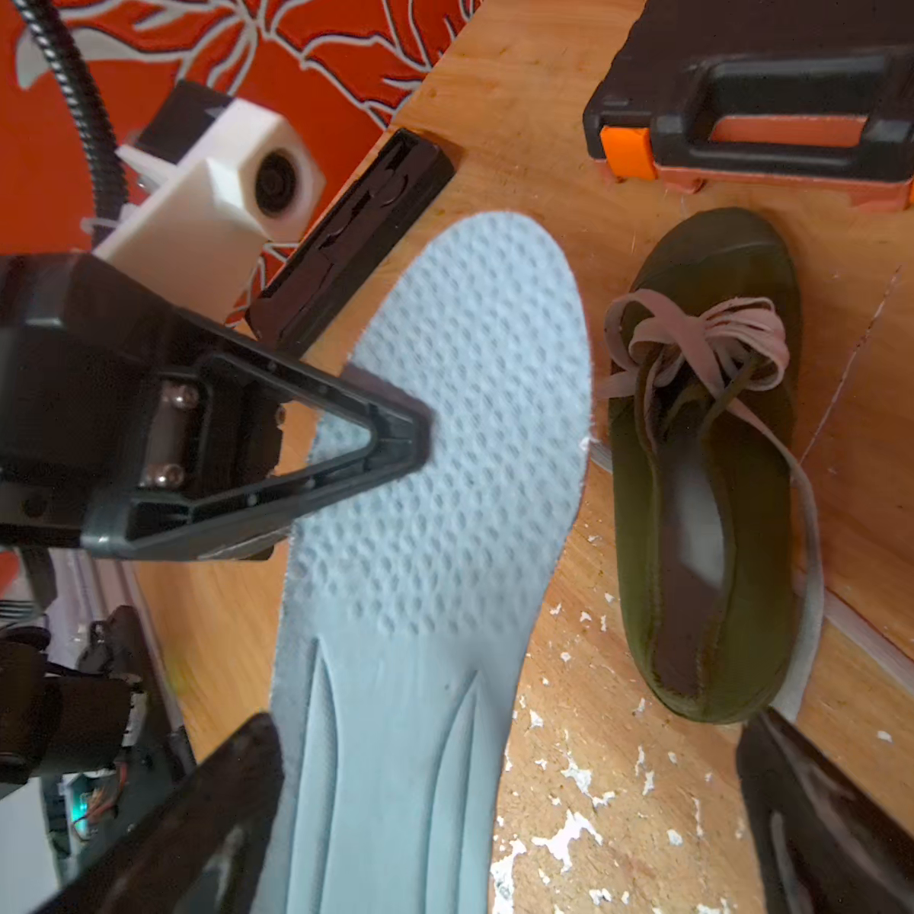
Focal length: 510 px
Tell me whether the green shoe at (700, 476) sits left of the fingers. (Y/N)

N

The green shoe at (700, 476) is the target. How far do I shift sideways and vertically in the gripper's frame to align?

right 0.084 m / down 0.030 m

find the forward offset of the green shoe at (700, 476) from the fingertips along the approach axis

0.145 m

